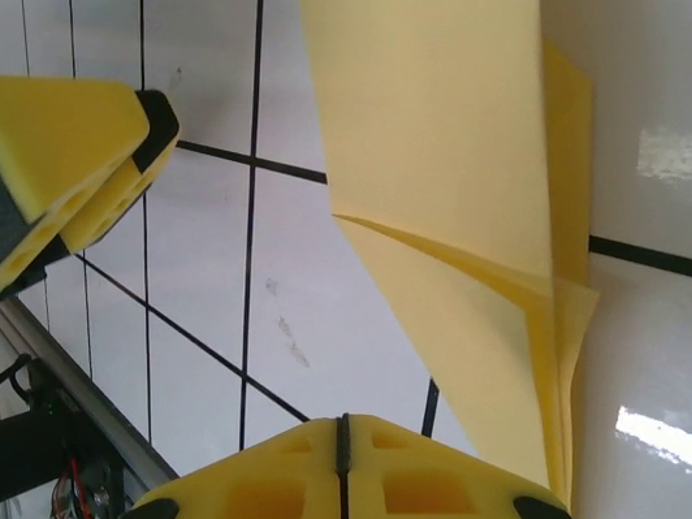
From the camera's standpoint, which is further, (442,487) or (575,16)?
(575,16)

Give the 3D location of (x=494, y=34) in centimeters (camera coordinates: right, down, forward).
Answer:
(3.6, -5.5, 12.6)

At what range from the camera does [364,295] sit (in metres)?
0.179

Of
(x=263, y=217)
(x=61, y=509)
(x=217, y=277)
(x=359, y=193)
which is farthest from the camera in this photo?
(x=61, y=509)

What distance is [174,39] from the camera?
23.9cm

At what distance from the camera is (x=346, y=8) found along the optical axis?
163 millimetres

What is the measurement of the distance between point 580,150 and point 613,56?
0.021 m

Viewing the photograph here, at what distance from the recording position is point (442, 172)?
145 millimetres

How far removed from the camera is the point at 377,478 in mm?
68

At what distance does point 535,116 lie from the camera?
121mm

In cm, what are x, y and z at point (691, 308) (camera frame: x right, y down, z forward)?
(7.5, 1.1, 11.2)

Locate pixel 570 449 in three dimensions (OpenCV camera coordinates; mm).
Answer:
(58, 49, 134)

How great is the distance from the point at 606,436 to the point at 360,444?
83 millimetres

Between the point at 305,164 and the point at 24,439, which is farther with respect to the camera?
the point at 24,439

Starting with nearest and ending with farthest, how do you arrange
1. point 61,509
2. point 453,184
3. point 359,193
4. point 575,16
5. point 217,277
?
point 575,16 < point 453,184 < point 359,193 < point 217,277 < point 61,509

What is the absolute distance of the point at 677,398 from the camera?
11.7 centimetres

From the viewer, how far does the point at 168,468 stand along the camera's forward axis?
318mm

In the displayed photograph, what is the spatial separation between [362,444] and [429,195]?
0.292 ft

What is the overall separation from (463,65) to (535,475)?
0.111 metres

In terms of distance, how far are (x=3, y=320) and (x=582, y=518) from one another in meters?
0.661

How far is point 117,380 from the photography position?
14.14 inches

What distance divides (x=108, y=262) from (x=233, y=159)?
167 mm

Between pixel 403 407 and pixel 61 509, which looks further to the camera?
pixel 61 509
